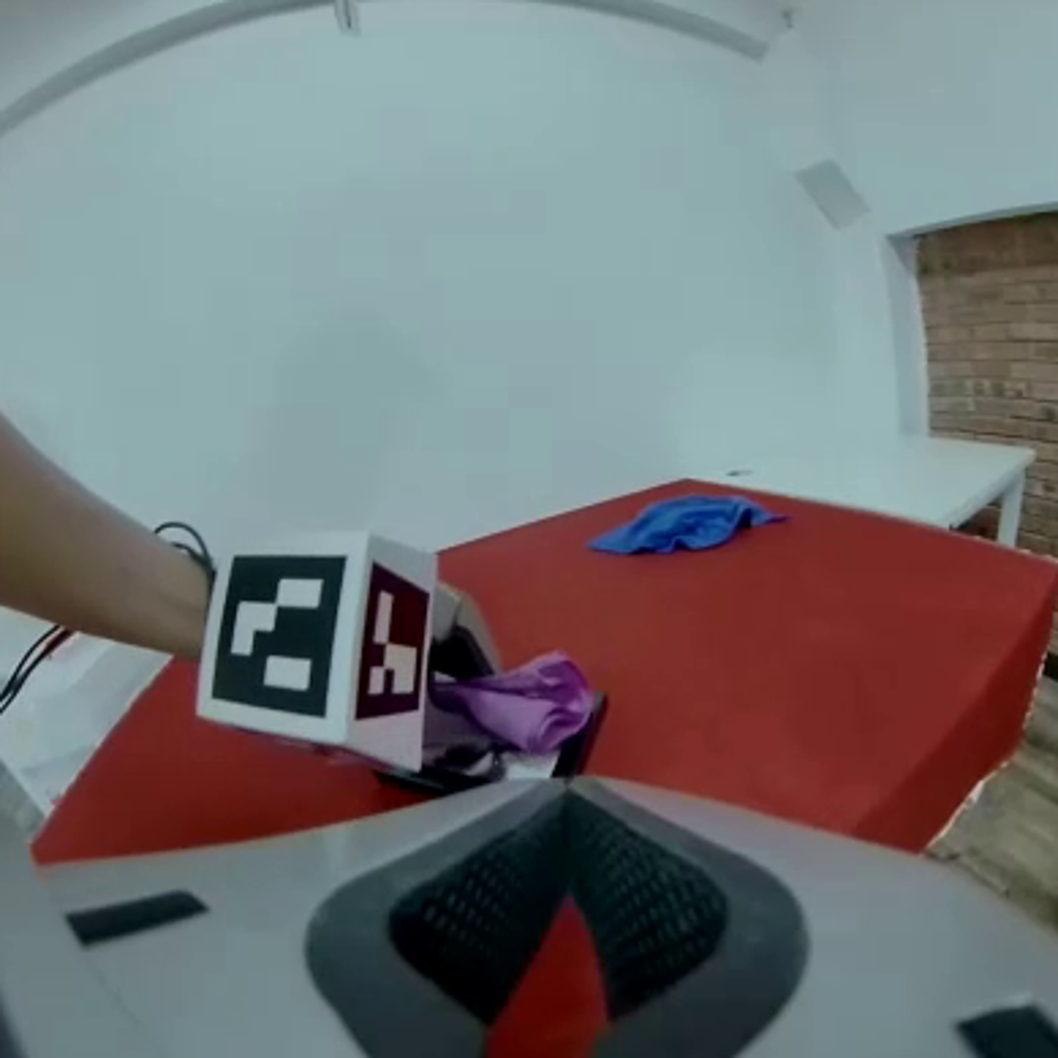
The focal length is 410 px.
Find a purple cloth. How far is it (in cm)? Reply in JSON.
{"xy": [537, 705], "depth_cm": 26.1}
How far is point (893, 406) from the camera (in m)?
1.101
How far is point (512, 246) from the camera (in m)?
0.726
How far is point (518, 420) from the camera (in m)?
0.840
